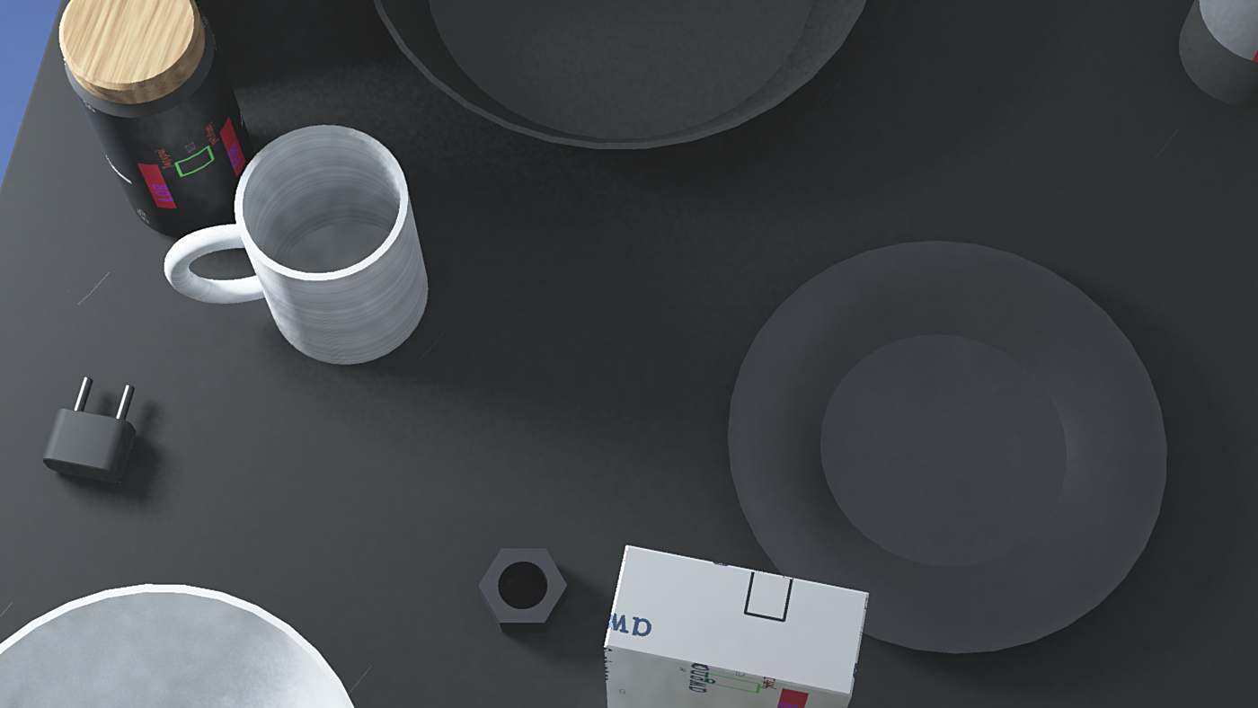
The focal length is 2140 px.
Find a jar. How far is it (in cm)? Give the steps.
Pixel: (159, 108)
Edges: (94, 132), (230, 84)
Apparent size = sqrt((230 - 94)**2 + (132 - 84)**2) = 144 px
Actual size ~ 5.9 cm
Distance from the camera = focal length * actual size / apparent size = 2140 * 5.9 / 144 = 87.7 cm
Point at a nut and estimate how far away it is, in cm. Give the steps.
Pixel: (514, 566)
Edges: (480, 590), (567, 590)
Apparent size = 567 - 480 = 87 px
Actual size ~ 3.6 cm
Distance from the camera = focal length * actual size / apparent size = 2140 * 3.6 / 87 = 88.6 cm
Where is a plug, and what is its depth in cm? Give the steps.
Pixel: (91, 439)
Edges: (56, 417), (133, 440)
Apparent size = sqrt((133 - 56)**2 + (440 - 417)**2) = 80 px
Actual size ~ 3.5 cm
Distance from the camera = focal length * actual size / apparent size = 2140 * 3.5 / 80 = 93.6 cm
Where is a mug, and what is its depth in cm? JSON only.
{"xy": [319, 228], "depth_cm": 96.7}
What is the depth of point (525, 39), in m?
1.00
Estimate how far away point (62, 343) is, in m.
0.95
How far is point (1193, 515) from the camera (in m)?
0.92
